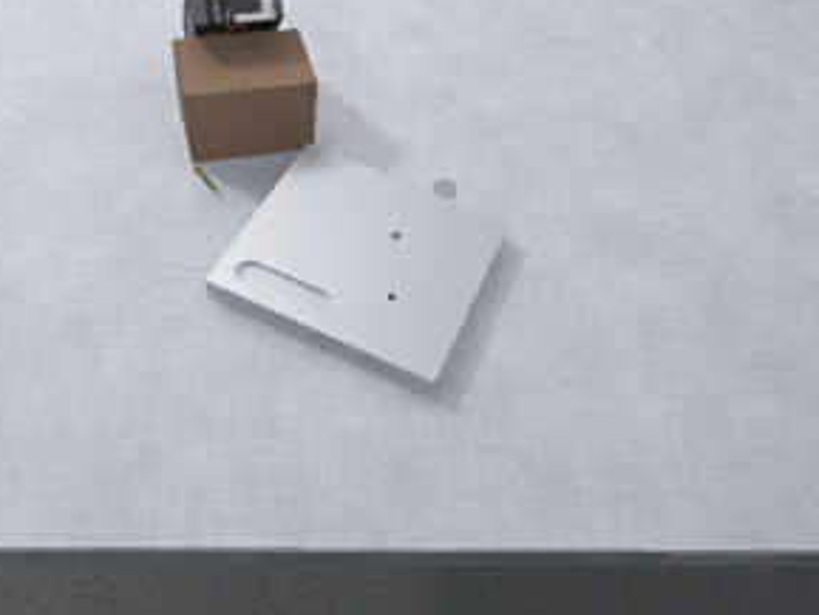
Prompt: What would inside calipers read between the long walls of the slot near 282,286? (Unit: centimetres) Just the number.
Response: 2.2

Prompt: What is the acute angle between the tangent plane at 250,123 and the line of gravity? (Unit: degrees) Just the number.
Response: 0

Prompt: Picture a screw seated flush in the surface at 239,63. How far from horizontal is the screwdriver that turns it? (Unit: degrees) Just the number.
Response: 90

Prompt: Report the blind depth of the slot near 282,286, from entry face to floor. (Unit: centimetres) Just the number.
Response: 0.5

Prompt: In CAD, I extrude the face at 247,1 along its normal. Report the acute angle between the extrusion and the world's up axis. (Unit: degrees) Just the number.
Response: 39

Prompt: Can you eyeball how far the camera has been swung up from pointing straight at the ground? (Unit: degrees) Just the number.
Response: 35

